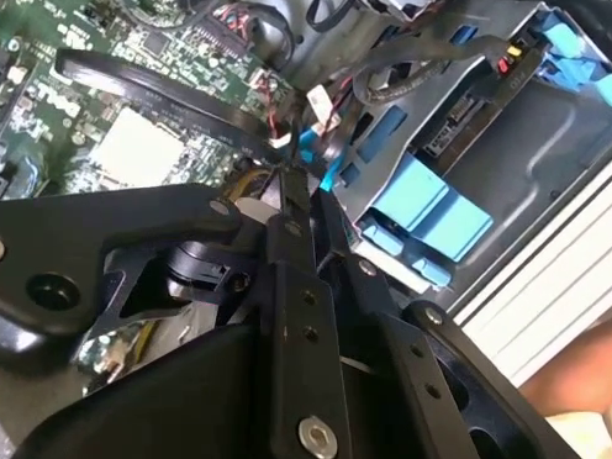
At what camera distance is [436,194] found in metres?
0.210

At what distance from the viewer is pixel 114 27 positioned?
27.8cm

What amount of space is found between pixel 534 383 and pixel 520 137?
0.411m

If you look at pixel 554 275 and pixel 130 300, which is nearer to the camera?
pixel 130 300

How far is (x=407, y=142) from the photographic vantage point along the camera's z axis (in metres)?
0.210

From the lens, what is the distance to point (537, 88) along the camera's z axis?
10.65 inches

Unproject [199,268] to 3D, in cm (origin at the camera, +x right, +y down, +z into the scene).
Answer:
(-2.3, 0.8, 10.3)

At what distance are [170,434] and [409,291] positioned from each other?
8.06 inches

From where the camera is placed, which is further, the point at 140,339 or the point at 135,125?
the point at 140,339

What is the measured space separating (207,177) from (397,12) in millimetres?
161

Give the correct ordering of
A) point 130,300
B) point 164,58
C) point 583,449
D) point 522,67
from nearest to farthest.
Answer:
point 130,300
point 522,67
point 164,58
point 583,449

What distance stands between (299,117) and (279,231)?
0.612 feet

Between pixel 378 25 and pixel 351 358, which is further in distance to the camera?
pixel 378 25

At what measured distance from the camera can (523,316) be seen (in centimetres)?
47.1

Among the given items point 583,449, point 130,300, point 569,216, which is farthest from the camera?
point 583,449

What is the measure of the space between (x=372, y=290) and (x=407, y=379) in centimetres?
3.5

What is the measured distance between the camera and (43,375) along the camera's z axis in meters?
0.065

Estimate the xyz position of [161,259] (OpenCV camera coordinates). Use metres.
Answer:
(-0.030, 0.006, 0.101)

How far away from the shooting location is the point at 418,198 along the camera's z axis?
210mm

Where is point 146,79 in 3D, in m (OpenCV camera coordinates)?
(-0.050, -0.047, 0.149)

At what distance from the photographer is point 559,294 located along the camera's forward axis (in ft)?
1.532

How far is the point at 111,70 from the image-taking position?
0.147 m

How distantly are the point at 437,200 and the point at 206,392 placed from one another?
0.530ft
